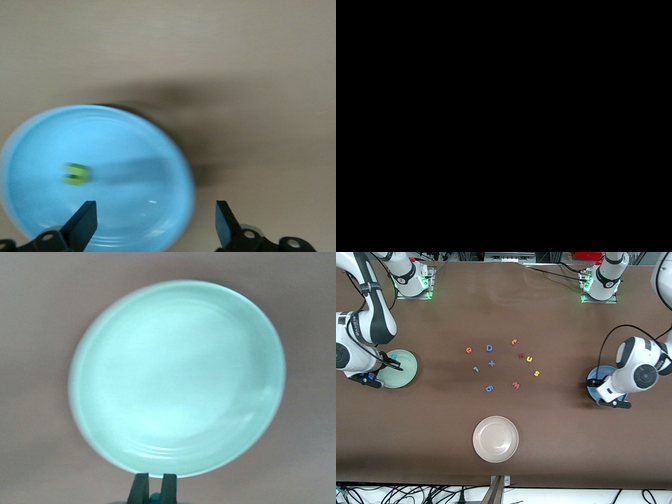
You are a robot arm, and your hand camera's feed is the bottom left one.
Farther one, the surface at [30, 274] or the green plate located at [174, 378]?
The green plate located at [174, 378]
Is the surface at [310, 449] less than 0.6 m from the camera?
Yep
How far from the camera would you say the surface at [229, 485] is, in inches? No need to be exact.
14 in
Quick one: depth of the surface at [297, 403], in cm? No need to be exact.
32 cm
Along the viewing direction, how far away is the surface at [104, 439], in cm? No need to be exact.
28 cm
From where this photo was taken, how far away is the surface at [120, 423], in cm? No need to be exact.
29 cm
